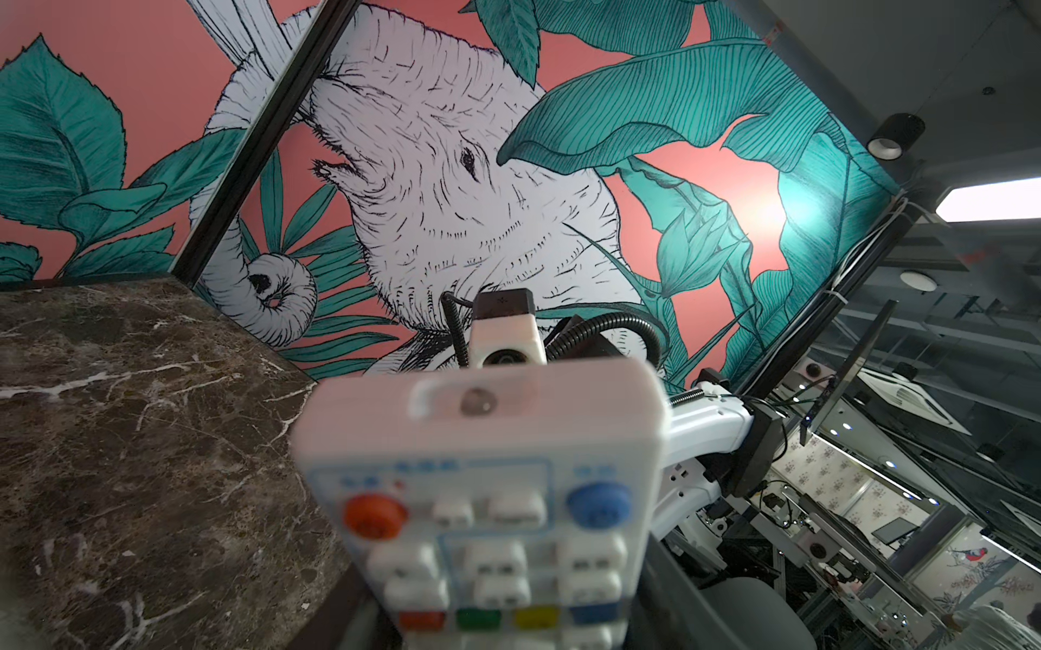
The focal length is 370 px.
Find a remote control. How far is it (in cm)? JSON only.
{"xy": [482, 477], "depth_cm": 4.8}
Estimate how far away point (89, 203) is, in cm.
49.2
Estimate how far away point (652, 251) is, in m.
0.699
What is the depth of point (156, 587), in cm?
30.9
